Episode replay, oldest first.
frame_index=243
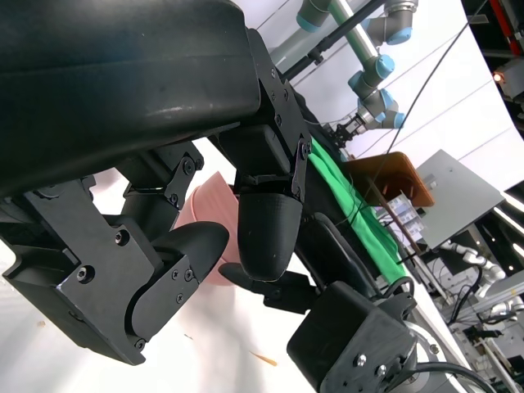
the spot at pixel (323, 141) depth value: 49.7 inches
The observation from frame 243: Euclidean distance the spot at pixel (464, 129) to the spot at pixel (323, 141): 58.9 inches
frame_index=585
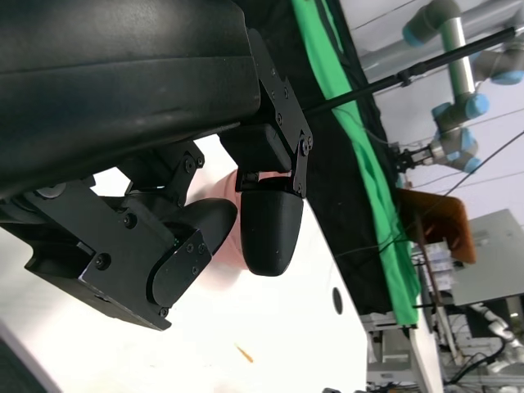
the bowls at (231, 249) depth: 12.5 inches
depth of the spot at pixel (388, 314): 42.2 inches
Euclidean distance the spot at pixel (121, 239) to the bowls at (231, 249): 9.3 inches
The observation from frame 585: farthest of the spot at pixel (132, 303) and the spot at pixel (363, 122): the spot at pixel (363, 122)
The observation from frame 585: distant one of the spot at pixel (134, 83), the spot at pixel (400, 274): the spot at pixel (400, 274)
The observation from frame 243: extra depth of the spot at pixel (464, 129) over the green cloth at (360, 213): 45.3 inches
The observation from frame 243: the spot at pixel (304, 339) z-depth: 6.3 inches
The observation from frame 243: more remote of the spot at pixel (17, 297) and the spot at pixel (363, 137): the spot at pixel (363, 137)
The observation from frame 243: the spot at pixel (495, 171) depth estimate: 92.1 inches
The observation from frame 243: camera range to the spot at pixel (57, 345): 7.6 inches
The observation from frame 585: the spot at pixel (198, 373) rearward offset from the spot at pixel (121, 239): 8.5 inches
